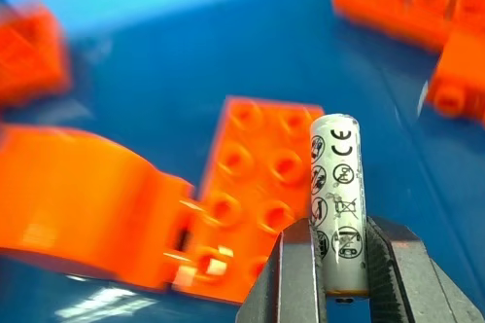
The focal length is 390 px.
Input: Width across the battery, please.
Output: about 1.4 centimeters
